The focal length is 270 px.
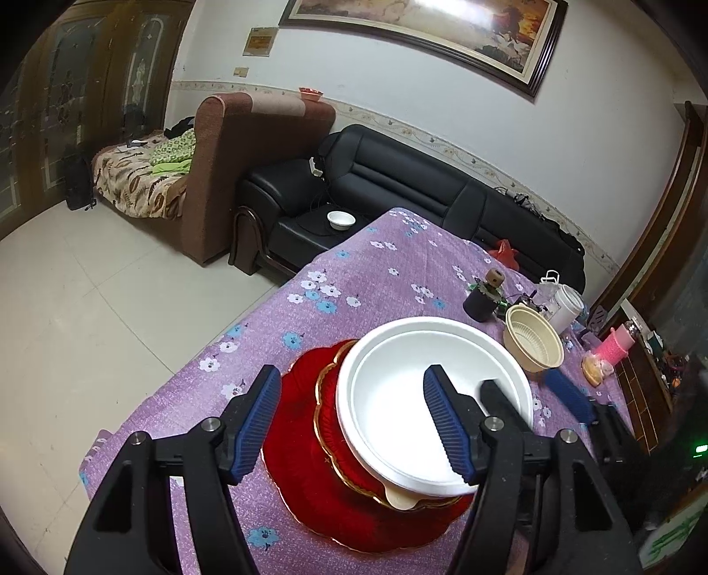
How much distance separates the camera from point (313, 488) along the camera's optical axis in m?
0.184

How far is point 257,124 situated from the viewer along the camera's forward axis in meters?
1.017

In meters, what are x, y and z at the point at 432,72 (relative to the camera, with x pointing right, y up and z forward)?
(0.496, 1.414, 1.212)

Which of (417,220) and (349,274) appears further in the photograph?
(417,220)

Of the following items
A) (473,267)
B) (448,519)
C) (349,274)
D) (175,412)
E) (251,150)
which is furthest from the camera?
(251,150)

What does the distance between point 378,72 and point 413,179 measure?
83.1 cm

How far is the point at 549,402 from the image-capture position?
0.365 metres

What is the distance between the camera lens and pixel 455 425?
78mm

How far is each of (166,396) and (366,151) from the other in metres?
1.587

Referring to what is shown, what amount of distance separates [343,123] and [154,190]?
129.9 cm

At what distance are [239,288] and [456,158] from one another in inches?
59.84

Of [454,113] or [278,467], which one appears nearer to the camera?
[278,467]

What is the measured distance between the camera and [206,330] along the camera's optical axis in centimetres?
110.2

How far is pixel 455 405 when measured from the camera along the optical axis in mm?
86

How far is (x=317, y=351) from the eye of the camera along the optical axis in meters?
0.246

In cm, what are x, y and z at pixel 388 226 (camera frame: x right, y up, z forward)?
(8.2, 16.6, 61.1)

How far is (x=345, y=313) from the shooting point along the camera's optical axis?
35.6 cm

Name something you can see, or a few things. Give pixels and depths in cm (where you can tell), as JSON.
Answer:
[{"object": "table", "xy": [385, 274], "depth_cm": 45.8}, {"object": "red gold-rimmed bowl", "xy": [329, 420]}, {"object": "black sofa", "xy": [420, 195], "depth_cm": 143.6}, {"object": "small white bowl", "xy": [340, 219], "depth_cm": 125.6}, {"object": "white foam bowl", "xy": [411, 398]}, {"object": "large red plate", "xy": [291, 447], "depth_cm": 19.4}]
